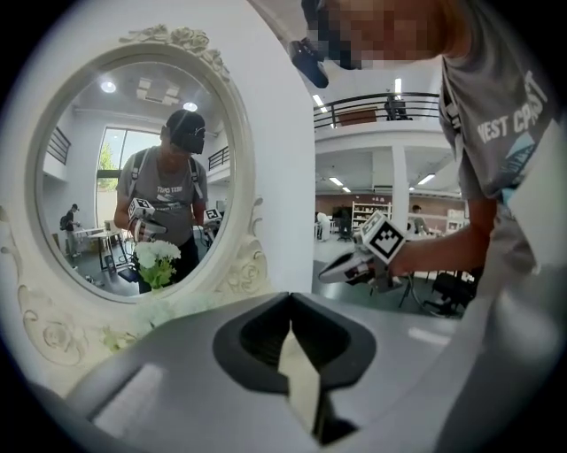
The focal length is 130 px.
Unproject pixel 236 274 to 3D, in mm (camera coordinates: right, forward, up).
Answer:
(-138, 341, -122)

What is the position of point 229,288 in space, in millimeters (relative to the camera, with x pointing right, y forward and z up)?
(-153, 326, -159)

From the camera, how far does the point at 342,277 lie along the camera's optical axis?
26.0 cm

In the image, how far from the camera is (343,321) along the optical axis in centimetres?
6.0

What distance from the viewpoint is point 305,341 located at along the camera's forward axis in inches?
3.26

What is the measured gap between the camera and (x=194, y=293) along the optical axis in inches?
9.68

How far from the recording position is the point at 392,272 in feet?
0.736

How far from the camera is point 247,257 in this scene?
1.241 feet

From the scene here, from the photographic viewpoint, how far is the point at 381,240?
21.3cm

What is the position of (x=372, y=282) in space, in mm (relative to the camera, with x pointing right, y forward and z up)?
(180, 241, -111)

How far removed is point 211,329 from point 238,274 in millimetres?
321

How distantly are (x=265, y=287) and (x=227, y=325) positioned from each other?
0.434 m

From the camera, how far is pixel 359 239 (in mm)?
277

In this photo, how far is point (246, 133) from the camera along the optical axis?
1.006ft
